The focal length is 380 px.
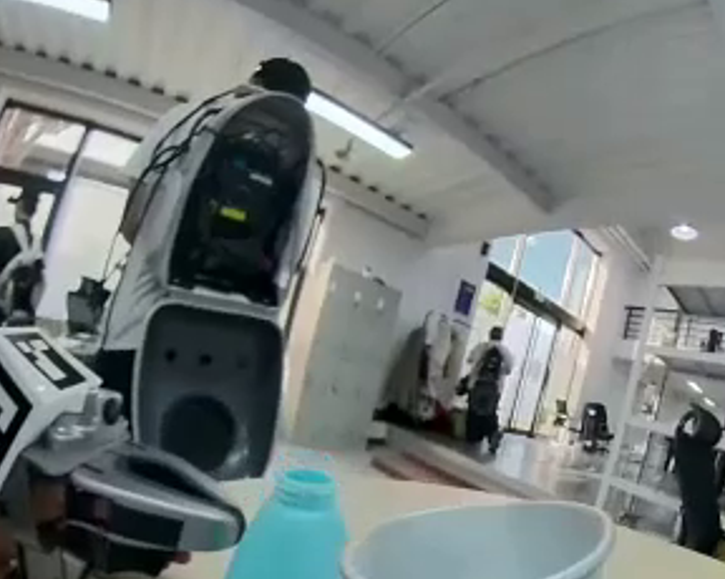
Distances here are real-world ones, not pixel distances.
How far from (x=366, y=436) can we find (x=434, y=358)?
1.304m

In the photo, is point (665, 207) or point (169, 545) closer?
point (169, 545)

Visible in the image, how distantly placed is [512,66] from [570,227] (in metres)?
1.674

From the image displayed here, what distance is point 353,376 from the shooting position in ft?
13.525

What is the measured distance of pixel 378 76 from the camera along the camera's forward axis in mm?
2600

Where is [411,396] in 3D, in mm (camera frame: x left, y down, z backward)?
(-578, 1305, -4613)

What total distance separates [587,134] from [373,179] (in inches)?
96.09

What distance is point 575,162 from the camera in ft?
9.225

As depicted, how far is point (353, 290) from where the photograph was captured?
416.9cm

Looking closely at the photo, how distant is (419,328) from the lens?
16.365 ft

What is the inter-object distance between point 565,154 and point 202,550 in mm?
3310

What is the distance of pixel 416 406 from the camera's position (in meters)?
4.546

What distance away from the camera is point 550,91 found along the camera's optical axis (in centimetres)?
229.1

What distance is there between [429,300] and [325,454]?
2.470m

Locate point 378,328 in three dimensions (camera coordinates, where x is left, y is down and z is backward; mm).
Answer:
(-171, 419, -4277)

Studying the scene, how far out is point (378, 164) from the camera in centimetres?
410.1

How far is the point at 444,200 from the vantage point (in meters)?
4.367

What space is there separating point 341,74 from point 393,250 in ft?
7.914

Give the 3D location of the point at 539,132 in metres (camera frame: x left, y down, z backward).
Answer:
(-1.222, -1.238, -2.702)
